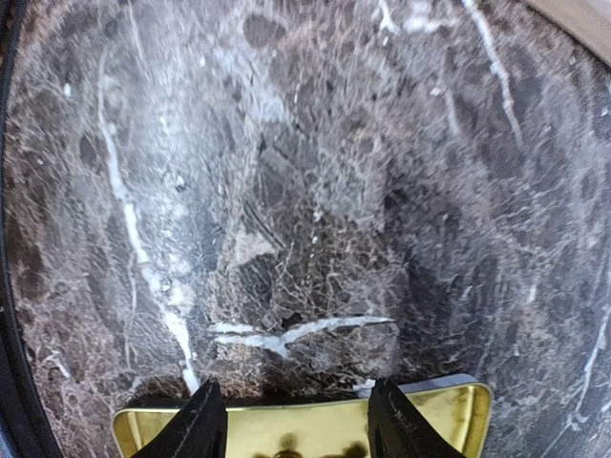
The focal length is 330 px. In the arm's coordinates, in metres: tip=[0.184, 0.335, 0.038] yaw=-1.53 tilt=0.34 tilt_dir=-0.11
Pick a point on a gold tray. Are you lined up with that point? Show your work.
Gold tray: pixel (327, 428)
Where the gripper would land: (294, 350)
Error right in the picture ≈ 0.014 m
Error up in the picture ≈ -0.042 m
Picture right, in the arm's axes = (cos(yaw), sin(yaw)) = (cos(-1.53), sin(-1.53)) = (0.041, -0.999)
Picture up, in the arm's axes = (-sin(yaw), cos(yaw)) = (0.999, 0.041)
Move = error right × picture right + error up × picture up = 0.014 × (0.041, -0.999) + (-0.042) × (0.999, 0.041) = (-0.041, -0.016) m
Target = tip + move = (0.184, 0.335) + (-0.041, -0.016) = (0.143, 0.319) m
Length of the move = √((-0.041)² + (-0.016)²) = 0.044 m
Lined up (within 0.02 m)? 0.044 ≥ 0.02, so no
